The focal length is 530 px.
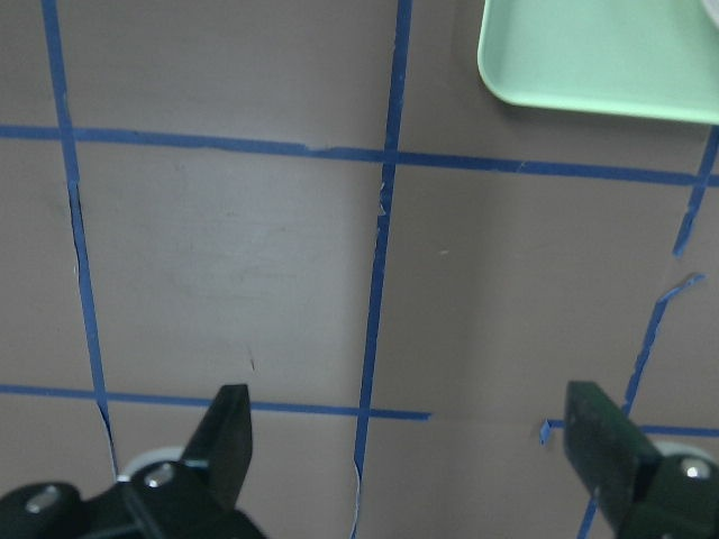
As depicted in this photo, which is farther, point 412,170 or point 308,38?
point 412,170

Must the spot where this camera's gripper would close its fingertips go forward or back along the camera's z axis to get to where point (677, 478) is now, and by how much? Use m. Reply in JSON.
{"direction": "back", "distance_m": 0.063}

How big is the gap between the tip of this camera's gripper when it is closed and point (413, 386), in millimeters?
323

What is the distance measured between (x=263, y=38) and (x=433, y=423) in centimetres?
35.5

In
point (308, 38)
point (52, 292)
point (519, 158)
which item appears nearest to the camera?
point (308, 38)

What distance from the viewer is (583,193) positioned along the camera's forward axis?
1.334ft

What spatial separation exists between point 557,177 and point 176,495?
37.4cm

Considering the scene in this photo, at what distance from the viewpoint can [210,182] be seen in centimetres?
40.1

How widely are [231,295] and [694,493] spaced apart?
15.19 inches

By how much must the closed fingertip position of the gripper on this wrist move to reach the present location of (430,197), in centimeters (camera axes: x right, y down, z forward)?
(3.7, -9.4, 24.8)

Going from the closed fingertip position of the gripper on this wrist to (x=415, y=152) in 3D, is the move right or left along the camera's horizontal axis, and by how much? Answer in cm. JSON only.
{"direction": "right", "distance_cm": 2.3}

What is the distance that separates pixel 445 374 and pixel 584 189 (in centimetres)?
19.5

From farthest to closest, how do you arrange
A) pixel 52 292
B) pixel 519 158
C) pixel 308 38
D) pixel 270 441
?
1. pixel 270 441
2. pixel 52 292
3. pixel 519 158
4. pixel 308 38

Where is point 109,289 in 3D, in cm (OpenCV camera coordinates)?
(-21.5, 1.7, 43.5)

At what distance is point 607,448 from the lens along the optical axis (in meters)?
0.118

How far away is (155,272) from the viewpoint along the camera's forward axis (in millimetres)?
429

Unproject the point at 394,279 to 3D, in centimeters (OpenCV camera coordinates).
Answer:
(2.2, 0.9, 43.3)

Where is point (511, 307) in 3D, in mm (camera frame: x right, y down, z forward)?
(121, 33, 444)

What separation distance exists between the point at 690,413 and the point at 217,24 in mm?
519

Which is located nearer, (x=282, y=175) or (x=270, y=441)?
(x=282, y=175)

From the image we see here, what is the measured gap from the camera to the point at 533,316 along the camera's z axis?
0.447m

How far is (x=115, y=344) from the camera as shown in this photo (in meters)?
0.455

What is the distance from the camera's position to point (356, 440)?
0.496m

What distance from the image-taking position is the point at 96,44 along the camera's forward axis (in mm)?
364

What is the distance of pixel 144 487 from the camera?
94 millimetres

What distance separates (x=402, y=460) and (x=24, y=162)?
411mm
